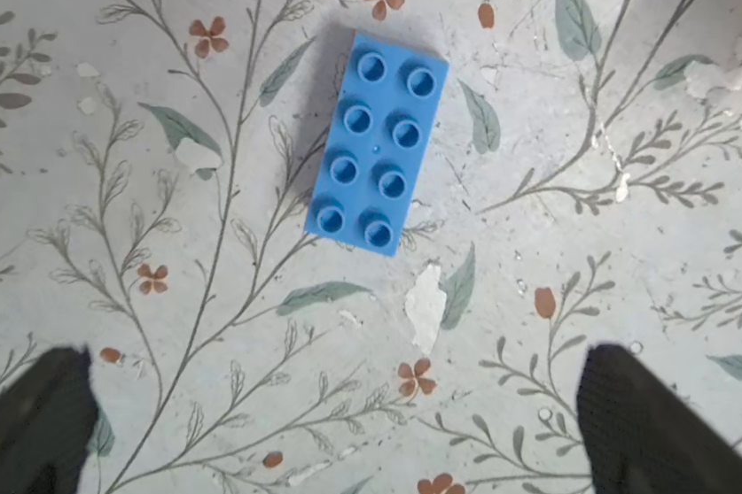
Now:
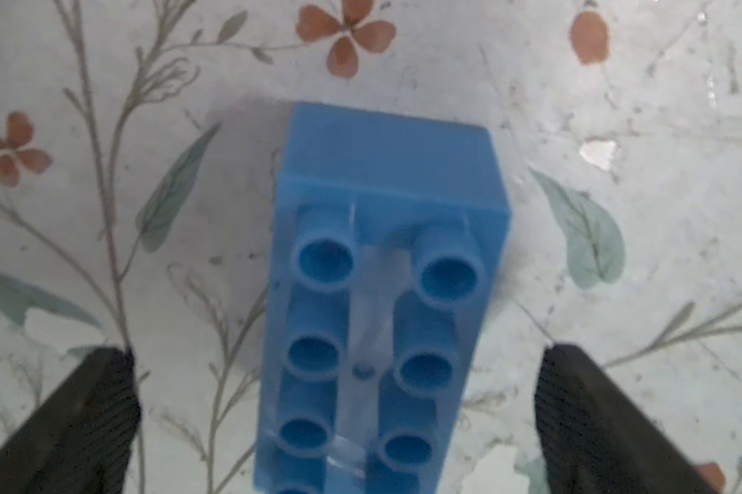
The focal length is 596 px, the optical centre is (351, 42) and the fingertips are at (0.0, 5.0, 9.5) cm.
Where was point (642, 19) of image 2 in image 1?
[507, 9]
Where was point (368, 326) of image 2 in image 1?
[375, 141]
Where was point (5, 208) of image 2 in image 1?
[194, 70]
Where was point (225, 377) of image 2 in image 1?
[283, 198]
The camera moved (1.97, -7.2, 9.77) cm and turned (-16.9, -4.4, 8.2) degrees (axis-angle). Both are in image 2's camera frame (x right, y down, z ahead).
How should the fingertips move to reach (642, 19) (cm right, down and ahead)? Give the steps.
Match in image 1: (507, 9)
Lens distortion: small
With the camera's turn undone = (507, 9) rotated by (16.9, 4.4, -8.2) degrees = (550, -207)
Shift in y = -207 - 19 = -226 px
Pixels from centre = -207 - 42 = -249 px
Depth = (focal length × move down - pixels from centre × move ahead) / shift = (596 × (-7.2) - (-249) × 9.77) / (-226) = (-4291.2 - (-2432.73)) / (-226) = -1858.47 / (-226) = 8.2 cm
Right of the camera = (x - centre x) × depth / focal length = (642 - 351) × 8.2 / 596 = 4.0 cm
Down from the camera = (y - centre y) × depth / focal length = (19 - 42) × 8.2 / 596 = -0.3 cm
Offset = (right, down, depth) - fingertips = (4.0, -0.3, 8.2) - (0.0, 5.0, 9.5) = (4.0, -5.3, -1.3) cm
Would closing now pinch that exact spot? no
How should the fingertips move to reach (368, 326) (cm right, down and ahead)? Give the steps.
Match in image 1: (375, 141)
Lens distortion: small
With the camera's turn undone = (375, 141) rotated by (16.9, 4.4, -8.2) degrees = (422, -43)
Shift in y = -43 - 326 = -369 px
Pixels from centre = -43 - 42 = -85 px
Depth = (focal length × move down - pixels from centre × move ahead) / shift = (596 × (-7.2) - (-85) × 9.77) / (-369) = (-4291.2 - (-830.45)) / (-369) = -3460.75 / (-369) = 9.4 cm
Right of the camera ≈ 0.3 cm
Down from the camera ≈ 4.2 cm
Offset = (right, down, depth) - fingertips = (0.3, 4.2, 9.4) - (0.0, 5.0, 9.5) = (0.3, -0.8, -0.1) cm
Would closing now pinch that exact spot? yes
